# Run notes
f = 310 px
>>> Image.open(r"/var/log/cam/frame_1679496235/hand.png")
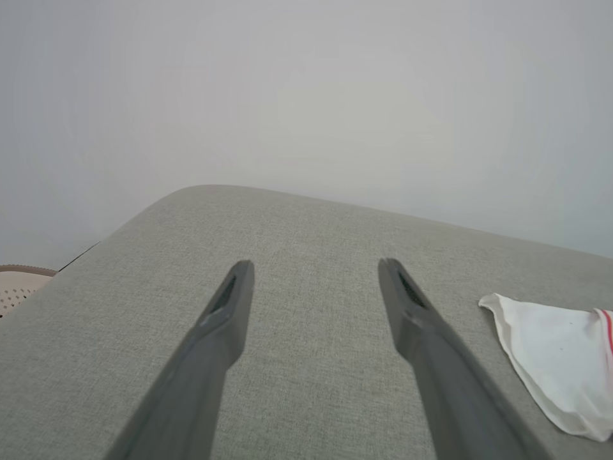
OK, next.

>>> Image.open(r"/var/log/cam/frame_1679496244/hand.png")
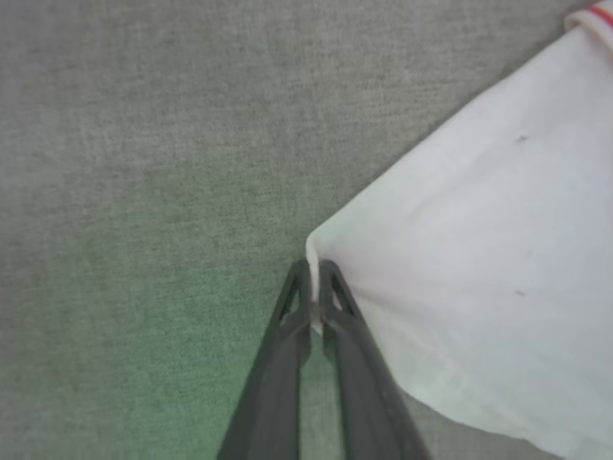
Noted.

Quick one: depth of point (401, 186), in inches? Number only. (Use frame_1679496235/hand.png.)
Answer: 23.8
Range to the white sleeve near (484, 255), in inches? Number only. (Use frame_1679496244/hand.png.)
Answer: 4.2
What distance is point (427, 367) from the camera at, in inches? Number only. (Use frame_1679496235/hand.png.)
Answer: 2.8
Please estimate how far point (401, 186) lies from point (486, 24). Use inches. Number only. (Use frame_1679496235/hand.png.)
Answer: 11.3
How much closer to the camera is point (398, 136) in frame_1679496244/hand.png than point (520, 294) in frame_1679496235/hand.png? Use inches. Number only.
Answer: 8.2
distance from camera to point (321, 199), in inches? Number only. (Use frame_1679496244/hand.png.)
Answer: 4.3
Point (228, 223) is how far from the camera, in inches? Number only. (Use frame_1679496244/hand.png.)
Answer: 4.3
